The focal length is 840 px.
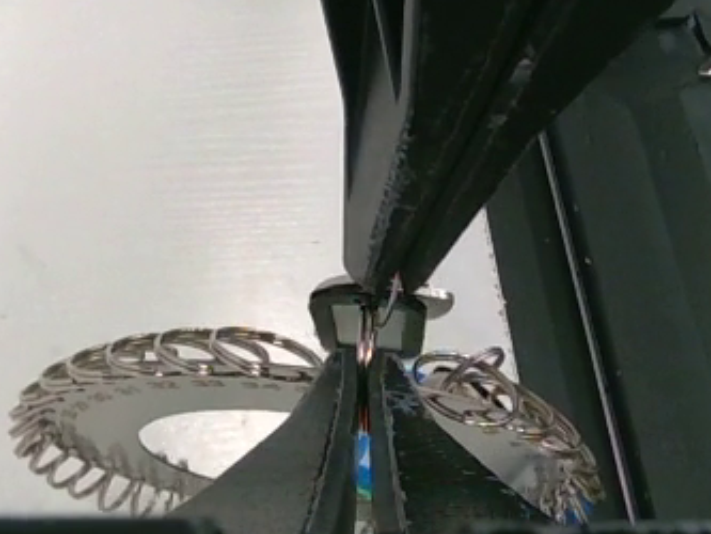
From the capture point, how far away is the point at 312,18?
39.5cm

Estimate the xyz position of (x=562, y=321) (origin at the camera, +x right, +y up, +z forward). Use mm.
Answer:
(83, -22, 336)

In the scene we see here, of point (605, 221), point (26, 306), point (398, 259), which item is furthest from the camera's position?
point (605, 221)

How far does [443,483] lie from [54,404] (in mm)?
122

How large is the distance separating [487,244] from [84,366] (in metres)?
0.21

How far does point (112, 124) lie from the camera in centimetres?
36.2

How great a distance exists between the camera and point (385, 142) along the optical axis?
0.12 m

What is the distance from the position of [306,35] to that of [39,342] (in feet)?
0.60

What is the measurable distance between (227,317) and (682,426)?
17.7cm

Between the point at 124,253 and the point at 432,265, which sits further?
the point at 124,253

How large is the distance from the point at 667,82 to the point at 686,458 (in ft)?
0.58

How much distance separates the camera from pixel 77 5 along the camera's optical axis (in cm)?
39.1

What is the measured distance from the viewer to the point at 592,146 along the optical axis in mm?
368

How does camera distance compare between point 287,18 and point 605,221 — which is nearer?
point 605,221

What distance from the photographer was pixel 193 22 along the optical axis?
39.0 cm

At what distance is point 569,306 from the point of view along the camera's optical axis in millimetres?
339

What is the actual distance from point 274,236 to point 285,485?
25.7cm

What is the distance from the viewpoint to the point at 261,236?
34.1 centimetres

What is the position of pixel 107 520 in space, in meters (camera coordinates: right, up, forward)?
(-0.010, -0.011, 0.035)

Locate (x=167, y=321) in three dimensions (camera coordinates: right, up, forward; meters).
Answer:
(-0.072, -0.021, 0.321)

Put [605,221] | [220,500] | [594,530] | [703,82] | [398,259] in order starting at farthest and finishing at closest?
[703,82] > [605,221] > [398,259] > [220,500] > [594,530]

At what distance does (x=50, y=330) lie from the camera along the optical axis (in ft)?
1.04

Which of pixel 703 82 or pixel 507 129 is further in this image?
pixel 703 82
